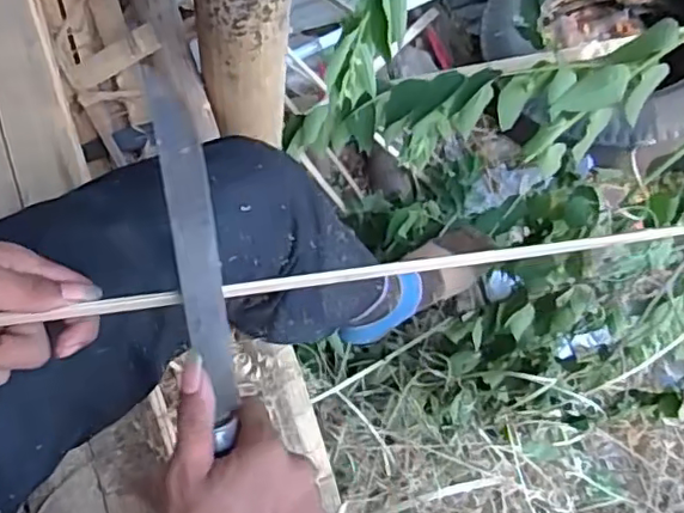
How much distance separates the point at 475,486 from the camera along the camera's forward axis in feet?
3.590

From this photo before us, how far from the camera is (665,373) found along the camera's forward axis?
1283 millimetres

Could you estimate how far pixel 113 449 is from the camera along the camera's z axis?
42.9 centimetres

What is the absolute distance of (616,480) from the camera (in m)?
1.204

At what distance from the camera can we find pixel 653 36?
0.759 metres

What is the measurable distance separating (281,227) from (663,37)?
51.9 centimetres

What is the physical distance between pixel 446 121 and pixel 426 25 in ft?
2.800

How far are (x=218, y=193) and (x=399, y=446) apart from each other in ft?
2.481

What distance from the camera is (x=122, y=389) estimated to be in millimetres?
411

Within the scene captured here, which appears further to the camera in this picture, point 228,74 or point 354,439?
point 354,439

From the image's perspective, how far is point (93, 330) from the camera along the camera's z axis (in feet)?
1.121

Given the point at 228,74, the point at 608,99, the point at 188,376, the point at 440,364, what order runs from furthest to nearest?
the point at 440,364
the point at 608,99
the point at 228,74
the point at 188,376

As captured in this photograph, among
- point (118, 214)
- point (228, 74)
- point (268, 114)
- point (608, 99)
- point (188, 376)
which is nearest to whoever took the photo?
point (188, 376)

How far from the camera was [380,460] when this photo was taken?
107.0 cm

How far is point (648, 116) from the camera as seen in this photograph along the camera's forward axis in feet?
4.288

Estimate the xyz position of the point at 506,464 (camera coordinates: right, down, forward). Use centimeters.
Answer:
(25.8, 33.1, 110.6)

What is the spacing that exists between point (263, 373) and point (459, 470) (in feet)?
2.112

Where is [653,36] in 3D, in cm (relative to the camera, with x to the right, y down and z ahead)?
(32.1, -22.9, 75.9)

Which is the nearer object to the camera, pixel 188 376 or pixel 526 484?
pixel 188 376

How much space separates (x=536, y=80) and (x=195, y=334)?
1.881 feet

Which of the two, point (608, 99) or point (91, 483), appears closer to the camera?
point (91, 483)

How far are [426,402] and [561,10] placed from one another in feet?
3.230

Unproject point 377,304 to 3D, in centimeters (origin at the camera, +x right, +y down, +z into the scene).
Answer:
(3.8, 5.5, 77.6)
